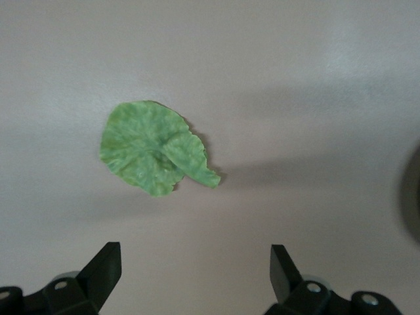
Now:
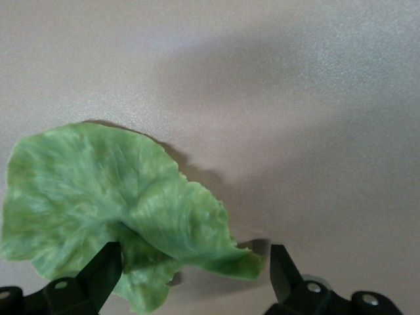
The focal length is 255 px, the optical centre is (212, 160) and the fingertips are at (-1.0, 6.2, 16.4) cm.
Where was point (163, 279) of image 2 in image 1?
[171, 182]
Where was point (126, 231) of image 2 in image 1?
[157, 156]
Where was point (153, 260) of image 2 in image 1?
[168, 172]
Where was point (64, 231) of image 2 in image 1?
[127, 151]
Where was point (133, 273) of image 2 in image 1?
[157, 177]
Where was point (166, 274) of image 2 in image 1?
[173, 180]
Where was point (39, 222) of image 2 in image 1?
[117, 144]
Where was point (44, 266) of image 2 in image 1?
[114, 167]
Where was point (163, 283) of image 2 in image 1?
[170, 184]
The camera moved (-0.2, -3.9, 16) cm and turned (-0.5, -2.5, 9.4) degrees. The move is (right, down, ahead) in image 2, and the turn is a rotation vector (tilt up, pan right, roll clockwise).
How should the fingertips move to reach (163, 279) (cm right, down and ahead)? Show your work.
Same point in image 1: (171, 182)
Lens distortion: small
Corrected for the turn = (171, 182) rotated by (0.5, 2.5, -9.4) degrees = (186, 185)
Shift in y = 185 − 279 = -94 px
Pixels from centre = 185 − 160 = 25 px
Depth = (focal length × move down − pixels from centre × move ahead) / shift = (255 × (-3.9) − 25 × 16) / (-94) = (-994.5 − 400) / (-94) = -1394.5 / (-94) = 14.8 cm
Right of the camera = (x − centre x) × depth / focal length = (163 − 212) × 14.8 / 255 = -2.8 cm
Down from the camera = (y − centre y) × depth / focal length = (279 − 160) × 14.8 / 255 = 6.9 cm
Offset = (right, down, depth) − fingertips = (-2.8, 6.9, 14.8) − (-1.0, 6.2, 16.4) = (-1.8, 0.7, -1.6) cm
If I closed now, would that point be between the fingertips? yes
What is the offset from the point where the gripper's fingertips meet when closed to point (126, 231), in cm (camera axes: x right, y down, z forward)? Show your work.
Same point in image 1: (157, 156)
Lens distortion: small
Corrected for the turn = (157, 156) rotated by (0.5, 2.5, -9.4) degrees = (168, 162)
Shift in y = 162 − 231 = -69 px
Pixels from centre = 162 − 160 = 2 px
Depth = (focal length × move down − pixels from centre × move ahead) / shift = (255 × (-3.9) − 2 × 16) / (-69) = (-994.5 − 32) / (-69) = -1026.5 / (-69) = 14.9 cm
Right of the camera = (x − centre x) × depth / focal length = (126 − 212) × 14.9 / 255 = -5.0 cm
Down from the camera = (y − centre y) × depth / focal length = (231 − 160) × 14.9 / 255 = 4.1 cm
Offset = (right, down, depth) − fingertips = (-5.0, 4.1, 14.9) − (-1.0, 6.2, 16.4) = (-4.0, -2.1, -1.5) cm
If I closed now, would that point be between the fingertips? no
